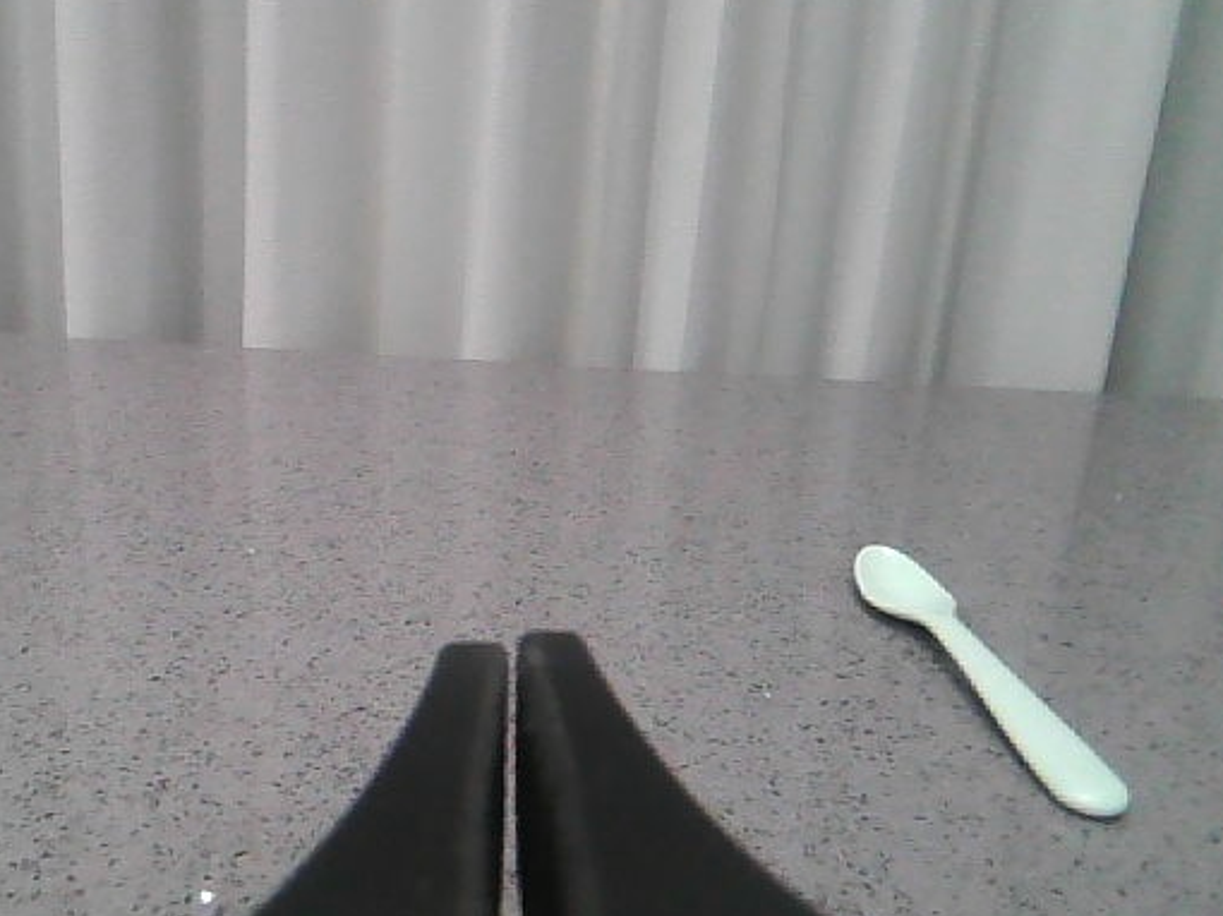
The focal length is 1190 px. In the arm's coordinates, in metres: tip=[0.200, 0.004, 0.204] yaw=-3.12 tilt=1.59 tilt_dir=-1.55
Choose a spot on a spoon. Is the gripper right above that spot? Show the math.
Spoon: at (986, 675)
Going straight down, the gripper lands: below the picture
Error right in the picture ≈ 0.173 m
Error up in the picture ≈ 0.235 m
Picture right, in the arm's axes = (cos(yaw), sin(yaw)) = (cos(-3.12), sin(-3.12)) = (-1.000, -0.022)
Picture up, in the arm's axes = (-sin(yaw), cos(yaw)) = (0.022, -1.000)
Move = error right × picture right + error up × picture up = 0.173 × (-1.000, -0.022) + 0.235 × (0.022, -1.000) = (-0.168, -0.239) m
Goal = tip + move = (0.200, 0.004) + (-0.168, -0.239) = (0.032, -0.235) m
Distance to move = √((-0.168)² + (-0.239)²) = 0.292 m
Lined up (within 0.02 m)? 0.292 ≥ 0.02, so no
